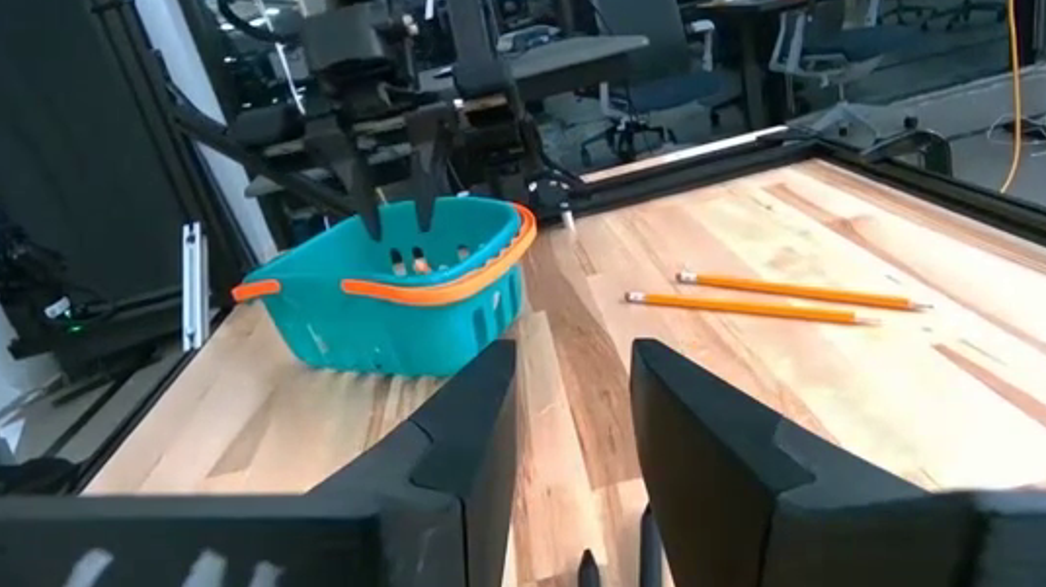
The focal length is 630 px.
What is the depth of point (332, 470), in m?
0.416
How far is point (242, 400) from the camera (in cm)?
54.3
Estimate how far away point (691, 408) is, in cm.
7.9
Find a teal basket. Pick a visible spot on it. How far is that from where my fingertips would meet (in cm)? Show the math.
Where the fingertips would meet: at (578, 365), depth ≈ 10.9 cm
Teal basket: at (395, 307), depth ≈ 45.6 cm
Forward = object depth - fingertip depth = 45.6 - 10.9 = 34.7 cm
Right of the fingertips ≈ -9.9 cm
Down from the fingertips ≈ 1.7 cm
Distance = sqrt(forward^2 + right^2 + down^2) = sqrt(34.7^2 + (-9.9)^2 + 1.7^2) = 36.1 cm
